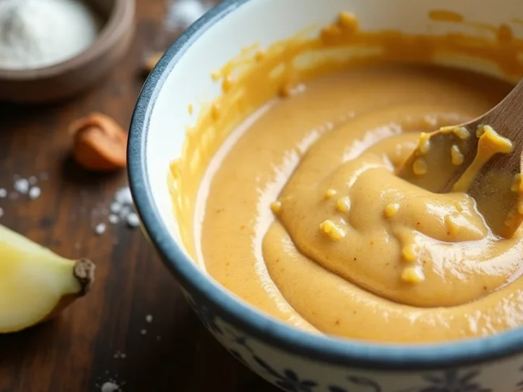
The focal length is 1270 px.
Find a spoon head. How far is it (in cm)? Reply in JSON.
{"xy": [474, 172], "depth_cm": 37.5}
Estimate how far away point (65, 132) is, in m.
0.44
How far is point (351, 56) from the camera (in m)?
0.42
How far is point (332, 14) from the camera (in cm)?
40.8
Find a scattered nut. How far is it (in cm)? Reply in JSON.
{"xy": [98, 143], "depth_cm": 41.7}
